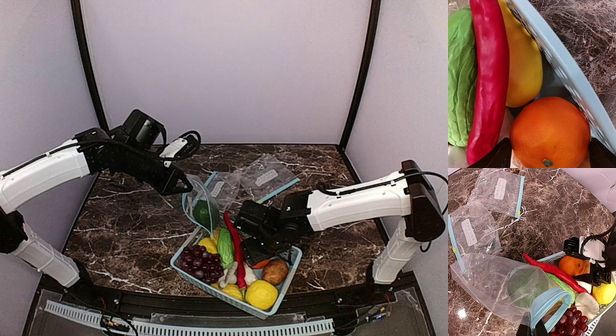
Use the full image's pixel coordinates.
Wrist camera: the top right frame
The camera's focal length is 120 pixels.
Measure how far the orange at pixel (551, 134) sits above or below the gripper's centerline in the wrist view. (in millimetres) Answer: up by 22
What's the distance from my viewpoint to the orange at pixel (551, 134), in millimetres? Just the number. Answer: 79
